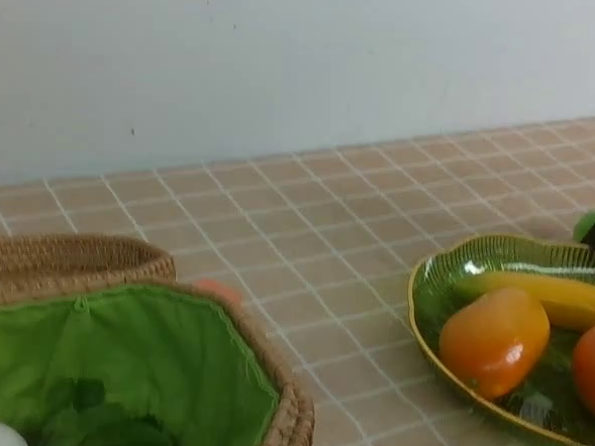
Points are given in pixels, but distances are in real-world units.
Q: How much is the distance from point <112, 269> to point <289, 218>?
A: 198 mm
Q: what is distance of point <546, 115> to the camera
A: 1072 mm
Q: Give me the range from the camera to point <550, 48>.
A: 1011 mm
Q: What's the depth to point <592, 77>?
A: 1074 mm
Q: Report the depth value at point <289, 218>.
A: 797 mm
